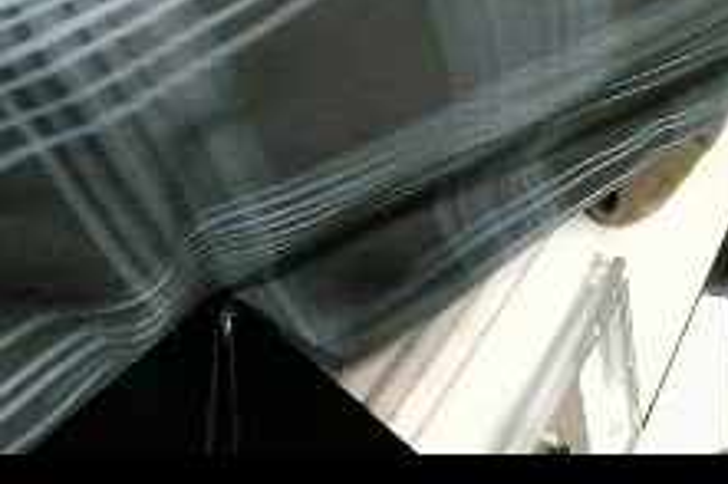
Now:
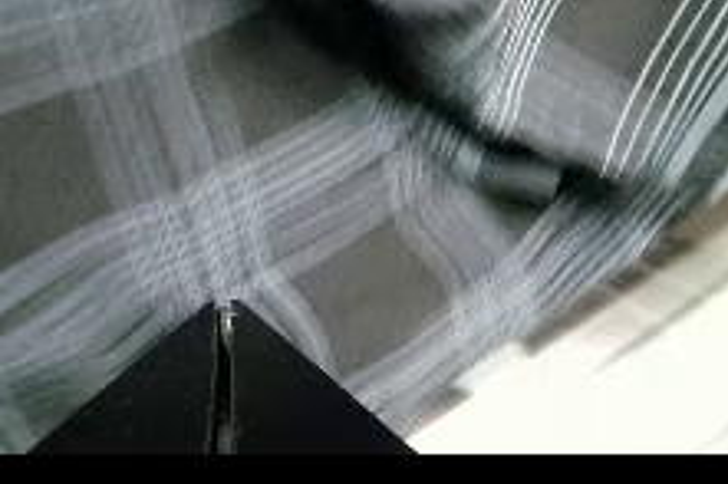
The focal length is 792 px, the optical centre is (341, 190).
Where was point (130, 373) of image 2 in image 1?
on the gripper
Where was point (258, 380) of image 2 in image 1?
on the gripper
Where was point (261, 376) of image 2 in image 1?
on the gripper
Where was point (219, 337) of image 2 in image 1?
on the gripper
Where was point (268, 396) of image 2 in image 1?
on the gripper
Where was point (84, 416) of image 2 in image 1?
on the gripper
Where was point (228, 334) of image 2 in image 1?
on the gripper
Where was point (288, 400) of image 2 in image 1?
on the gripper
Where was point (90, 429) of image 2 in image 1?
on the gripper
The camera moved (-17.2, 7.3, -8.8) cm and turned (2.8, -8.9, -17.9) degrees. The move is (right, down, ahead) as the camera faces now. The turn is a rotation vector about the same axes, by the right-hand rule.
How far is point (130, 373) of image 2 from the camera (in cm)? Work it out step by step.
In image 1: it moves with the camera, so can't triangulate
Depth: about 12.2 cm
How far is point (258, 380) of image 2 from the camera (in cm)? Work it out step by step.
In image 1: it moves with the camera, so can't triangulate
Depth: about 12.1 cm
